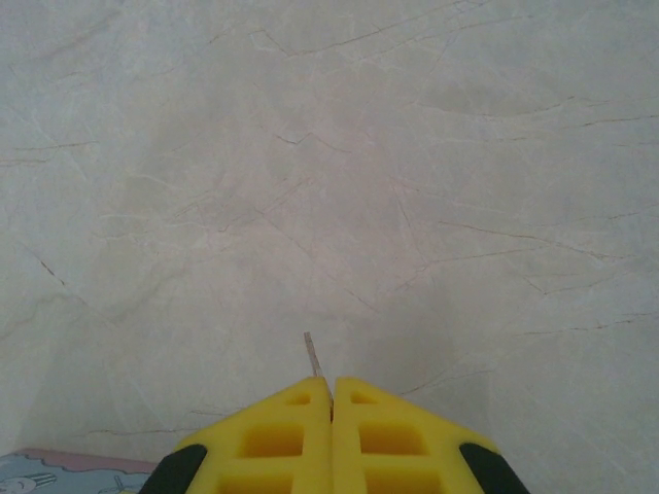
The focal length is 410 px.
What's the range from the camera to the key located at (311, 355)? -> About 15.1 cm from the camera.
which is nearer, the spot at (155, 219) or the spot at (386, 308) -> The spot at (386, 308), by the look of it.
the depth at the tin located at (41, 474)? -> It's about 15.4 cm away.
Please tell me the depth of the spot at (270, 15) as seen from the camera. -> It's 17.6 cm away.
Depth-wise, which is further back, the spot at (40, 366) or the spot at (292, 425)? -> I think the spot at (40, 366).
Depth of the spot at (53, 274) from the viewer? -> I'd say 17.9 cm.
How far away from the viewer does the spot at (130, 163) sit? -> About 17.9 cm from the camera.
